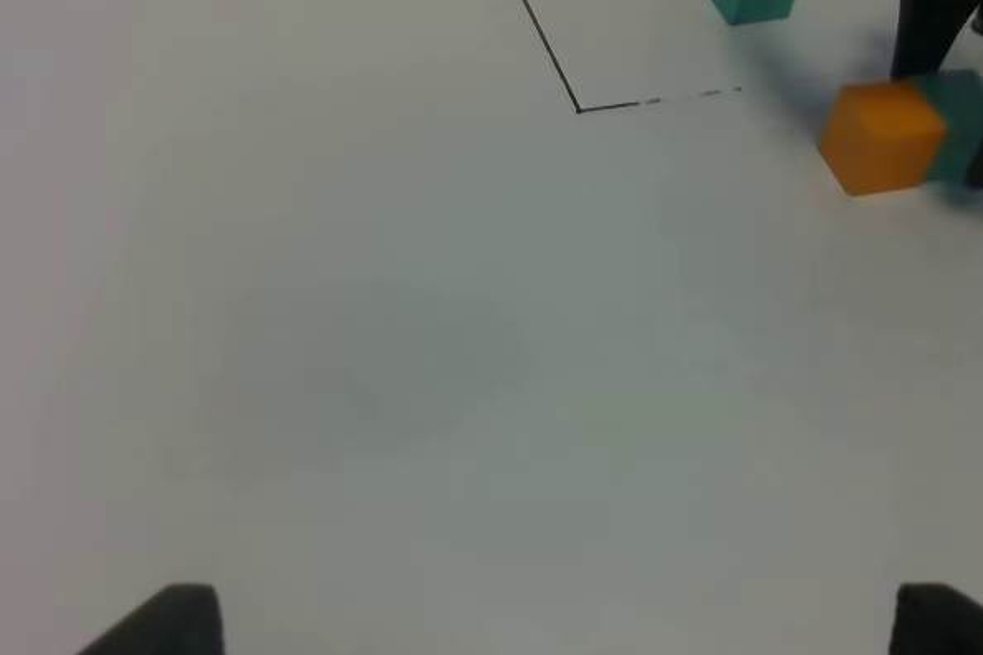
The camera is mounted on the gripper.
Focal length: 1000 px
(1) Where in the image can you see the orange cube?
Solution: (x=881, y=133)
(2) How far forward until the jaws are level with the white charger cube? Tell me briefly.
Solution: I don't see a white charger cube.
